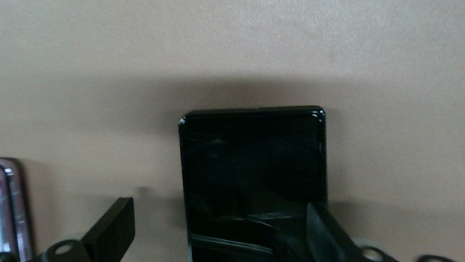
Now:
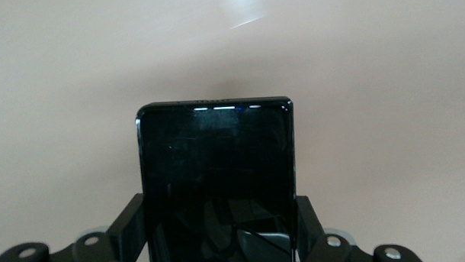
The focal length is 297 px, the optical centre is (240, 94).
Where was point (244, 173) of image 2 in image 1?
moved
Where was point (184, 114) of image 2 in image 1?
moved
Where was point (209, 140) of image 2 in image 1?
moved
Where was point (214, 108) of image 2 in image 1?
moved
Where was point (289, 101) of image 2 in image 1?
moved
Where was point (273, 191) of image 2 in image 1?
moved
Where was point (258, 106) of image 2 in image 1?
moved
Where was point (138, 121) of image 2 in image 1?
moved
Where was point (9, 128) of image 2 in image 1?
[249, 4]
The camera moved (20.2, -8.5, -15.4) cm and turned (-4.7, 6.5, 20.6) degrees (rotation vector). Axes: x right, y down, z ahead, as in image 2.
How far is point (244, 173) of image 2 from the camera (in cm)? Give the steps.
In image 1: it moved, so can't triangulate
Depth ≈ 13.2 cm
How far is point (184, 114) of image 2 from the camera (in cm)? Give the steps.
In image 1: it moved, so can't triangulate
Depth ≈ 13.0 cm
